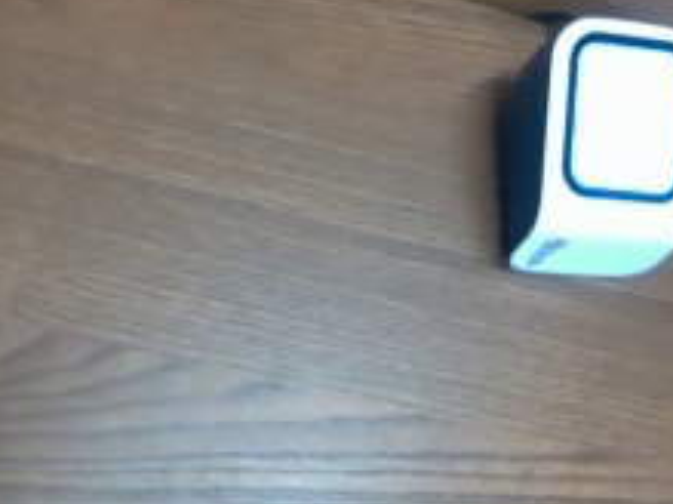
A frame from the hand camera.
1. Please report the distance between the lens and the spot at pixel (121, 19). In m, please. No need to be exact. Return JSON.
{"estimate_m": 0.55}
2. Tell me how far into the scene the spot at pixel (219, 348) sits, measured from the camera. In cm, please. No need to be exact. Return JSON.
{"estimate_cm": 51}
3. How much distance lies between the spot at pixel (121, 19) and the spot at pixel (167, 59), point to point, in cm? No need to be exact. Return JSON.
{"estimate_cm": 3}
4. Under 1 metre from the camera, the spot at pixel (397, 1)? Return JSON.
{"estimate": true}
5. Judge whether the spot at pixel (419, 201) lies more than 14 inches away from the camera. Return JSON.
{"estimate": true}
